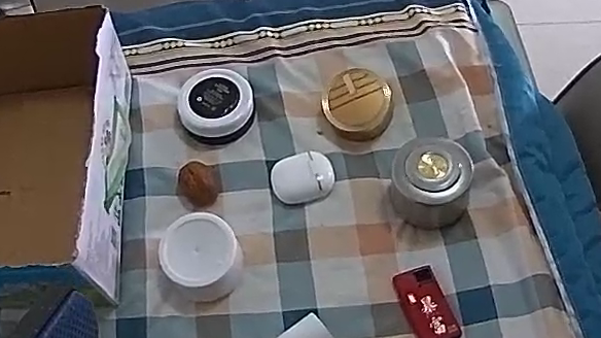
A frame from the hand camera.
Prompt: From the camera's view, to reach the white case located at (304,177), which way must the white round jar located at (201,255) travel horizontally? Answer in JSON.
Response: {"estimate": "right"}

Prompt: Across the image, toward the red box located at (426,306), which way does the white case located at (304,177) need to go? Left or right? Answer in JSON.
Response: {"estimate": "right"}

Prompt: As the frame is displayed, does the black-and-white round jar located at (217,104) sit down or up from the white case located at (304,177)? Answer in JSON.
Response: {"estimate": "up"}

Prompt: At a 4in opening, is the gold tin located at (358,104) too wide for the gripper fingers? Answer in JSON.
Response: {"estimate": false}

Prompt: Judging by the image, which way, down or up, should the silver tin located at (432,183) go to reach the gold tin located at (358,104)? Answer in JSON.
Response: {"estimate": "up"}

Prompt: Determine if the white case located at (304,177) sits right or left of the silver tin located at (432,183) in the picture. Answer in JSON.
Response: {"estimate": "left"}

